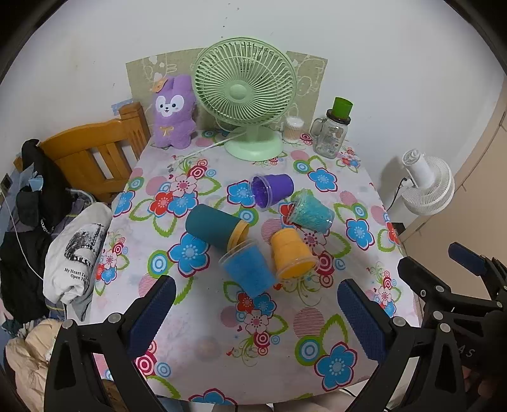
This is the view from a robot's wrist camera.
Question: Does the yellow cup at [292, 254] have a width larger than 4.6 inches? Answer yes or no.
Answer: no

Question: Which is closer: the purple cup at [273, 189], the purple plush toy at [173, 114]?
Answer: the purple cup

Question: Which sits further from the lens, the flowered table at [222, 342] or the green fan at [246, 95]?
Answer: The green fan is further.

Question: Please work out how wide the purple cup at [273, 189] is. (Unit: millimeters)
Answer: Just about 60 millimeters.

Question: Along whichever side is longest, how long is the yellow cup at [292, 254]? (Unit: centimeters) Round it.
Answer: Looks like 9 centimeters.

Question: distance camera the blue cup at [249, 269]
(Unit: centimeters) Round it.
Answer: Roughly 29 centimeters from the viewpoint.

